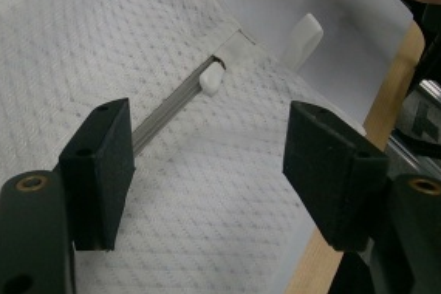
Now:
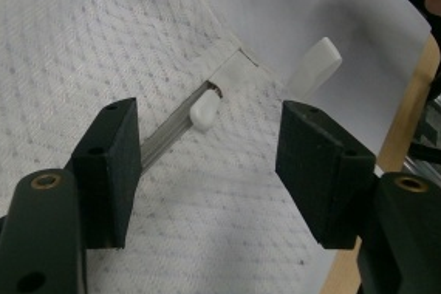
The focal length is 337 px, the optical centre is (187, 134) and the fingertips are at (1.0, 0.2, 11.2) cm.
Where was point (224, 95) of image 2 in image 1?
[227, 67]
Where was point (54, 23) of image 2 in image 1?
[87, 9]
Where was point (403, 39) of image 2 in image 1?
[387, 26]
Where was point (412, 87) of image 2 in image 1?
[397, 68]
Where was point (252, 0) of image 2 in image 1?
out of view
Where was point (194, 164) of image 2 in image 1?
[204, 119]
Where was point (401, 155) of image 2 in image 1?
[386, 131]
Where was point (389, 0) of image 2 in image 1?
out of view
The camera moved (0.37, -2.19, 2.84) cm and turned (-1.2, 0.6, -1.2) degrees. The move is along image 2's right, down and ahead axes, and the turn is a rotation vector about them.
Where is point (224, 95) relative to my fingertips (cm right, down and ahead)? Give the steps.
Same point in image 1: (227, 67)
Lens distortion: small
Without the rotation = (227, 67) rotated by (1.2, -0.6, 1.2) degrees = (225, 61)
Parallax in y = 61 - 95 = -34 px
Pixels from centre = 61 - 134 = -73 px
Depth = (focal length × move down - pixels from centre × move ahead) / parallax = (337 × (-2.19) - (-73) × 2.84) / (-34) = (-738.03 - (-207.32)) / (-34) = -530.71 / (-34) = 15.6 cm
Right of the camera = (x - centre x) × depth / focal length = (224 - 187) × 15.6 / 337 = 1.7 cm
Down from the camera = (y - centre y) × depth / focal length = (95 - 134) × 15.6 / 337 = -1.8 cm
From the fingertips = (right, down, depth) - fingertips = (1.7, -1.8, 15.6) - (1.0, 0.2, 11.2) = (0.7, -2.0, 4.4) cm
Between the fingers? no
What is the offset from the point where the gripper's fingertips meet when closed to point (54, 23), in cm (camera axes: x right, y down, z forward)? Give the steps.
Same point in image 1: (87, 9)
Lens distortion: small
Without the rotation = (87, 9) rotated by (1.2, -0.6, 1.2) degrees = (85, -2)
Parallax in x = 85 - 54 = 31 px
Pixels from centre = 85 - 187 = -102 px
Depth = (focal length × move right - pixels from centre × move ahead) / parallax = (337 × 0.37 - (-102) × 2.84) / 31 = (124.69 - (-289.68)) / 31 = 414.37 / 31 = 13.4 cm
Right of the camera = (x - centre x) × depth / focal length = (54 - 187) × 13.4 / 337 = -5.3 cm
Down from the camera = (y - centre y) × depth / focal length = (23 - 134) × 13.4 / 337 = -4.4 cm
From the fingertips = (right, down, depth) - fingertips = (-5.3, -4.4, 13.4) - (1.0, 0.2, 11.2) = (-6.3, -4.6, 2.2) cm
Between the fingers? no
